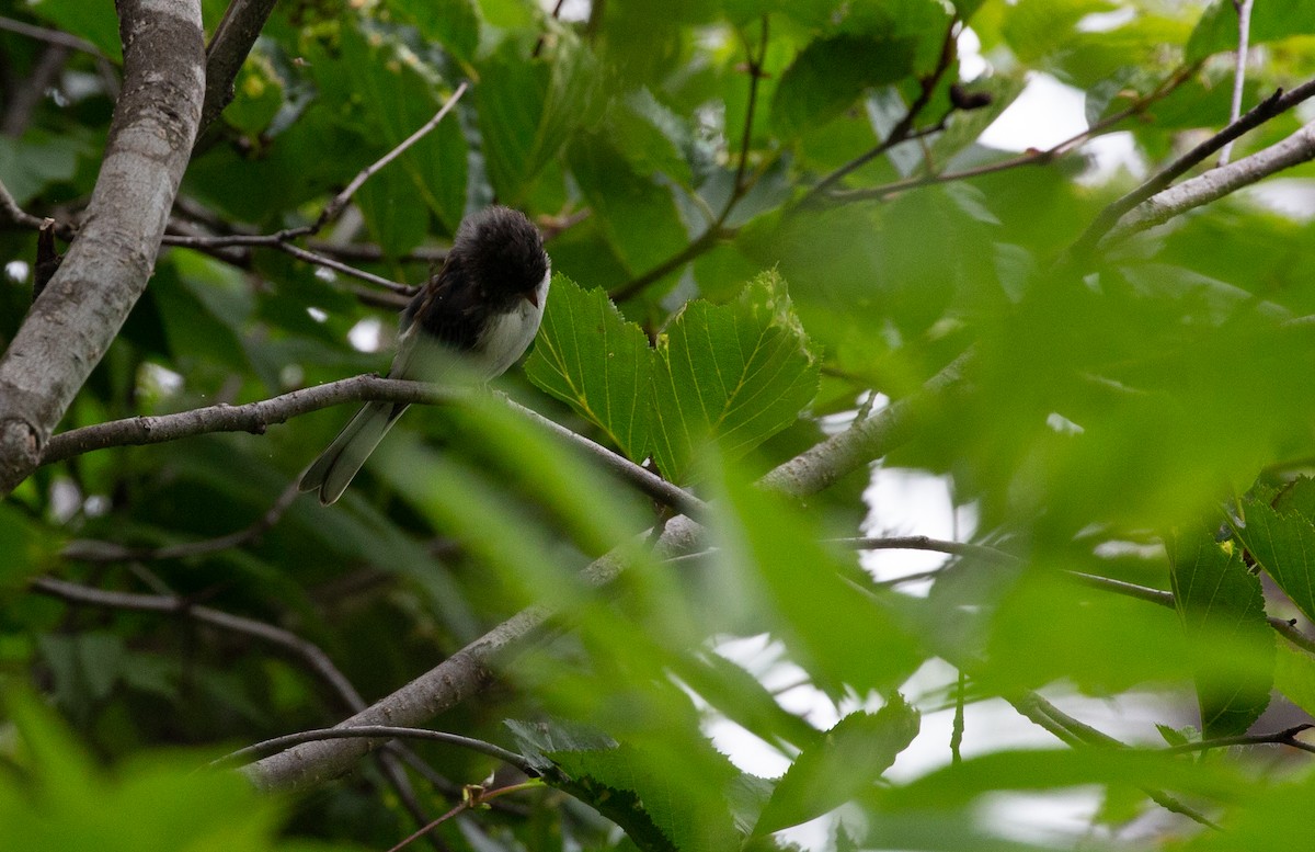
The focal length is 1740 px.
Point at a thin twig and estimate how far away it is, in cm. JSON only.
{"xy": [335, 397], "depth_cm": 74.5}
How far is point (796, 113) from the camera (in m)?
1.089
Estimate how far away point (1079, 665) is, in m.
0.384
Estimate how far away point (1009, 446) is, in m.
0.387
